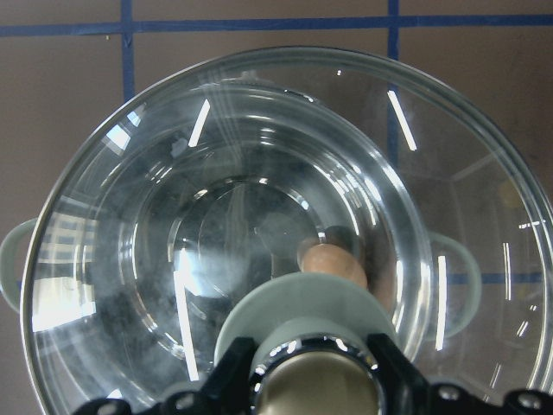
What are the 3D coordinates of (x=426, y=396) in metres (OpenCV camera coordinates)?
(0.039, 0.052, 0.107)

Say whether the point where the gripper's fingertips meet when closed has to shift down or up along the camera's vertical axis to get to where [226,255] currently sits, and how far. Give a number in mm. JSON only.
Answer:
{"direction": "up", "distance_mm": 28}

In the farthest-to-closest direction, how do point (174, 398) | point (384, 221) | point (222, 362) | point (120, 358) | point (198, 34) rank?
point (198, 34) > point (384, 221) > point (120, 358) > point (222, 362) > point (174, 398)

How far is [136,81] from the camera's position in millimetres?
363

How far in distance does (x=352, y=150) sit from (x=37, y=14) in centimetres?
32.8

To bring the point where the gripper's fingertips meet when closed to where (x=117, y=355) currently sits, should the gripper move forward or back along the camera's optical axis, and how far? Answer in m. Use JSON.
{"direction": "forward", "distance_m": 0.036}

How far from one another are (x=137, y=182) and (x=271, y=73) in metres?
0.086

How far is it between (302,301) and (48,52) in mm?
354

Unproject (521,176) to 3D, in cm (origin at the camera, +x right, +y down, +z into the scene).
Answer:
(10.2, -1.2, 16.9)

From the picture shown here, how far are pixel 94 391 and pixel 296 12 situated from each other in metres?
0.331

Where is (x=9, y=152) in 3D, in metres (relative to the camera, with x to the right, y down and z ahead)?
(-0.250, -0.048, 0.366)

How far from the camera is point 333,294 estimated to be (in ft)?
0.469

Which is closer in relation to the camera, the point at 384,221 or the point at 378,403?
the point at 378,403

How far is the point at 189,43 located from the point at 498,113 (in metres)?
0.291

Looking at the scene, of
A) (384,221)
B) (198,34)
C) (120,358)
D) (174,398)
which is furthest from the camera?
(198,34)

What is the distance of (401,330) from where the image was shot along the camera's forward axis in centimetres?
23.2

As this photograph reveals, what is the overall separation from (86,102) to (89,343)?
252 mm

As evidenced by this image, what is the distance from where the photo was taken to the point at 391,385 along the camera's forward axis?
12.5cm

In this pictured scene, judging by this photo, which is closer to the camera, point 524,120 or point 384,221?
point 384,221

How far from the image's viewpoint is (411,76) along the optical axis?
0.540 feet

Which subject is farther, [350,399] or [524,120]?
[524,120]

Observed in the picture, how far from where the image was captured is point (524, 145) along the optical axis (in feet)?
1.223

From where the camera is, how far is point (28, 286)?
6.67 inches

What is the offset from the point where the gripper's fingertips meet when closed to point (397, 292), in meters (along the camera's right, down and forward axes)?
(0.057, -0.009, 0.075)

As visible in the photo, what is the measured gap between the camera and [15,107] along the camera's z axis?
14.30 inches

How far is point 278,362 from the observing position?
0.386 ft

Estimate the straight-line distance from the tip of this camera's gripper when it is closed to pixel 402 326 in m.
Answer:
0.094
